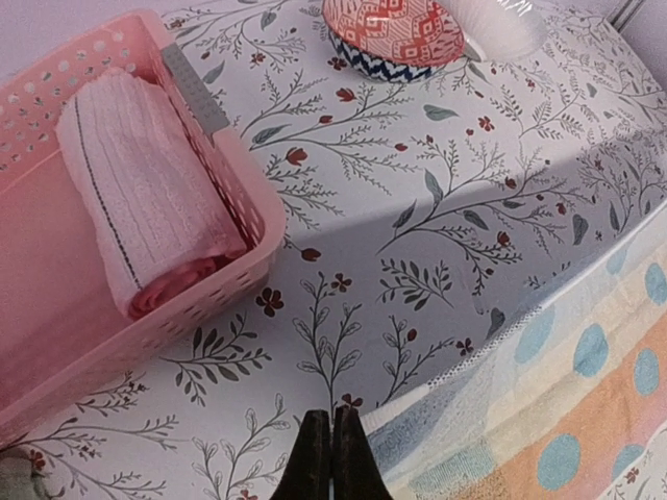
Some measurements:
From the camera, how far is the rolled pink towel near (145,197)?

Roughly 6.3 in.

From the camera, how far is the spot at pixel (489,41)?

Roughly 10.2 in.

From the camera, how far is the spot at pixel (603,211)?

Roughly 10.6 in.

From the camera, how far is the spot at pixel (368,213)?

Roughly 9.4 in.

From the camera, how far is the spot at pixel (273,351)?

Roughly 8.0 in.

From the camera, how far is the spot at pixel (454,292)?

Roughly 9.0 in.

